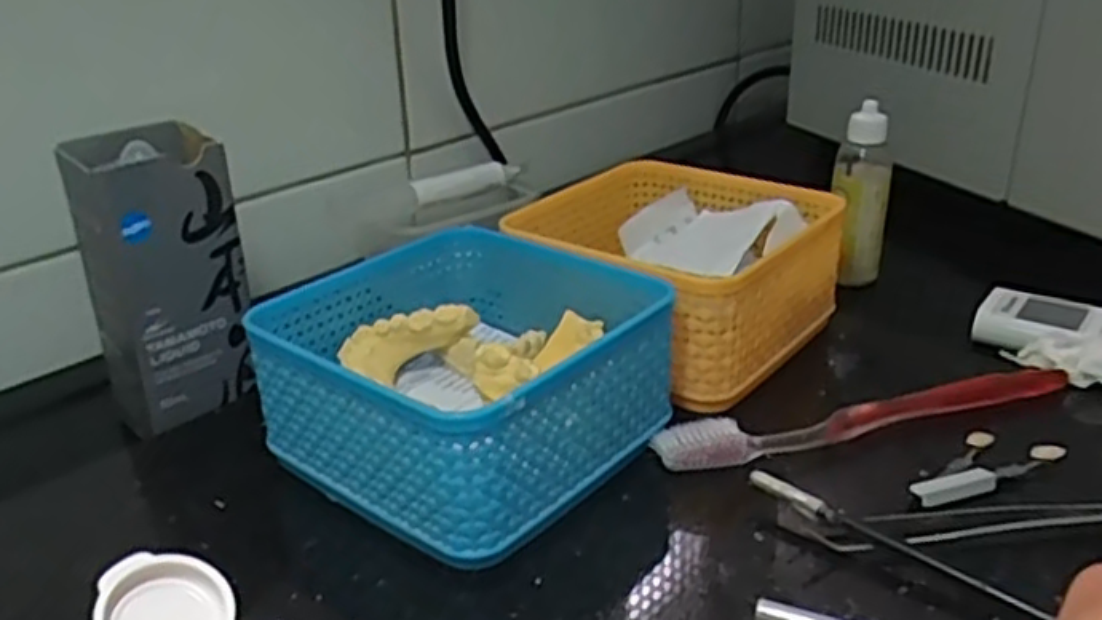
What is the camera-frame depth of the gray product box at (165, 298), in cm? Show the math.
Edge pixels: (131, 127), (202, 415)
Real span across the view ~ 13.3 cm
Span in the image = sqrt((202 - 131)**2 + (415 - 127)**2) = 297 px
Focal length ~ 940 px
Distance from the camera = focal length * real span / span in the image = 940 * 13.3 / 297 = 42.1 cm
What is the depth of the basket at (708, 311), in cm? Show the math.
Edge pixels: (499, 221), (843, 221)
Real span across the view ~ 17.1 cm
Span in the image = 843 - 499 = 344 px
Distance from the camera = focal length * real span / span in the image = 940 * 17.1 / 344 = 46.7 cm
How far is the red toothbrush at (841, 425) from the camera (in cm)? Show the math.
Edge pixels: (653, 448), (1068, 381)
Real span across the view ~ 17.7 cm
Span in the image = sqrt((1068 - 653)**2 + (448 - 381)**2) = 420 px
Distance from the camera = focal length * real span / span in the image = 940 * 17.7 / 420 = 39.6 cm
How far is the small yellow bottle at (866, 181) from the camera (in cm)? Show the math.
Edge pixels: (872, 98), (848, 286)
Real span across the view ~ 11.3 cm
Span in the image = sqrt((872 - 848)**2 + (286 - 98)**2) = 190 px
Distance from the camera = focal length * real span / span in the image = 940 * 11.3 / 190 = 55.9 cm
